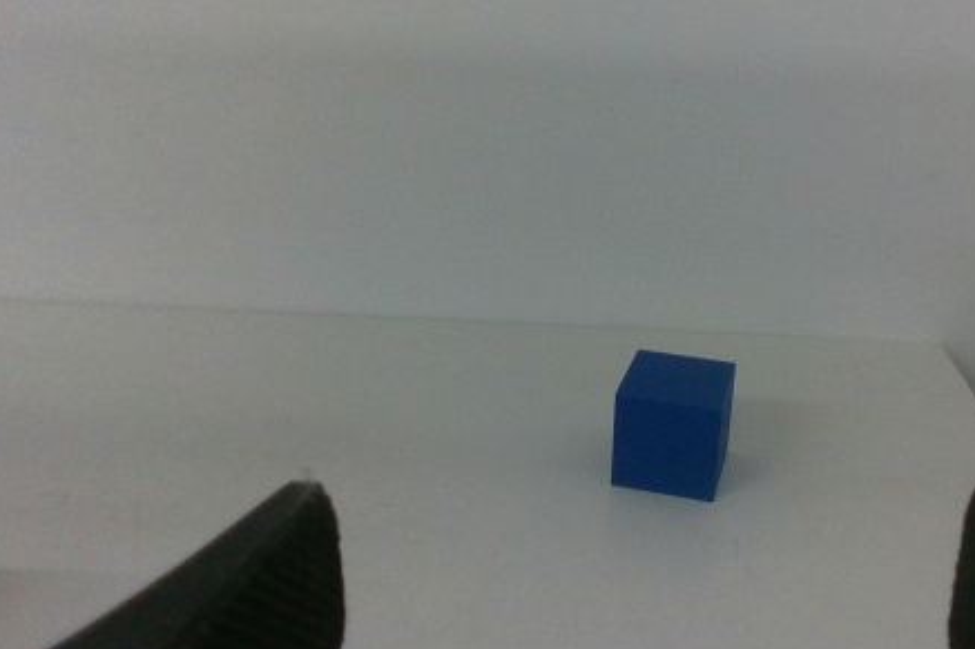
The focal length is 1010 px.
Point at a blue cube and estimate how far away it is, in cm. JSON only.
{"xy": [677, 389], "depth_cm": 46.8}
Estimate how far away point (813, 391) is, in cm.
58.5
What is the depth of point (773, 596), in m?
0.414
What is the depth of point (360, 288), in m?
0.661
